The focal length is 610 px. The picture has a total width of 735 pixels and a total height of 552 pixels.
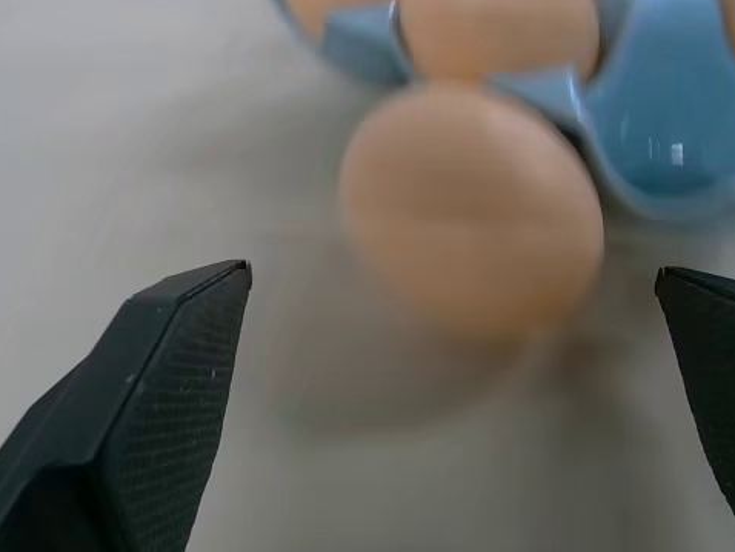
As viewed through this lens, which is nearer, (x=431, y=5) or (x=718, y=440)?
(x=718, y=440)

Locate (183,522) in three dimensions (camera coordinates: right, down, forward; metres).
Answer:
(-0.022, 0.029, 0.075)

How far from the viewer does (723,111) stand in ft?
0.36

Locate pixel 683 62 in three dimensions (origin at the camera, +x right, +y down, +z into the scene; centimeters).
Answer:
(6.0, -4.0, 10.9)

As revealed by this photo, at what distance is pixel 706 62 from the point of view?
0.355 feet

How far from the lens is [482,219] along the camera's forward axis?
3.66 inches

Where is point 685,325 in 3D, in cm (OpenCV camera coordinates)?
(4.8, 0.8, 8.9)

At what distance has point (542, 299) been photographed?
9.5 centimetres

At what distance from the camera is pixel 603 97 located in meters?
0.11

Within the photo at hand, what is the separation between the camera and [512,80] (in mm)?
111

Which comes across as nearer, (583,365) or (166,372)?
(166,372)

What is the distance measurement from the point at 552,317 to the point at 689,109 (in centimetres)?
5.2

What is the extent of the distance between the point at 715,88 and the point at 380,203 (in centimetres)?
7.0

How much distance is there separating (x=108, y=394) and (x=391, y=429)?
0.05m

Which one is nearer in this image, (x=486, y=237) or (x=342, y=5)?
(x=486, y=237)

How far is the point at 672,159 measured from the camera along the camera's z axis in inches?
4.42

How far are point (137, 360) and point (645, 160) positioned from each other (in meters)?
0.10

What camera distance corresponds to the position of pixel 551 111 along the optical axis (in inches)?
4.11

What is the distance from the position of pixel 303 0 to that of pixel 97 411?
4.09 inches

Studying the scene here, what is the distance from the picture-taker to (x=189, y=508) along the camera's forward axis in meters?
0.08

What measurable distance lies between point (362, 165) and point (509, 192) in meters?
0.02
